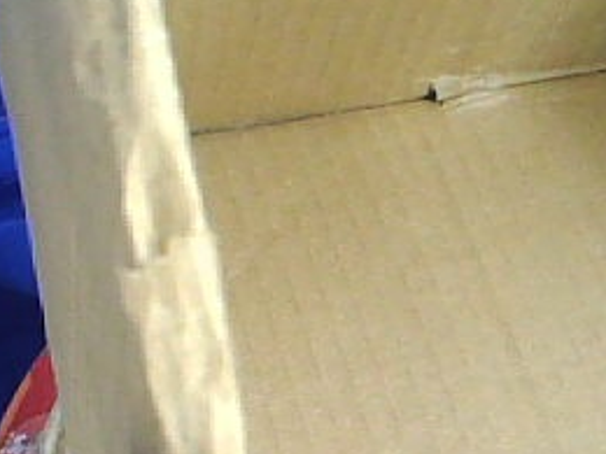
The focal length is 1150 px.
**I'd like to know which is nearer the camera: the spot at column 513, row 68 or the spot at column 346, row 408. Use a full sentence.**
Out of the spot at column 513, row 68 and the spot at column 346, row 408, closest to the camera is the spot at column 346, row 408.

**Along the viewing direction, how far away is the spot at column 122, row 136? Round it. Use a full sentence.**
Looking through the camera, the spot at column 122, row 136 is about 4 in away.

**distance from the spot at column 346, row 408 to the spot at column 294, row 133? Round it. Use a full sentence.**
Measured point to point, the spot at column 346, row 408 and the spot at column 294, row 133 are 3 in apart.

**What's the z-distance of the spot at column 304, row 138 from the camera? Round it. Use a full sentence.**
Seen from the camera, the spot at column 304, row 138 lies at a depth of 14 in.

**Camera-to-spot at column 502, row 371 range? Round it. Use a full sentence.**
The distance between the camera and the spot at column 502, row 371 comes out to 13 in.

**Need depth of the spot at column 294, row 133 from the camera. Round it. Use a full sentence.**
Along the camera's viewing axis, the spot at column 294, row 133 is 14 in out.

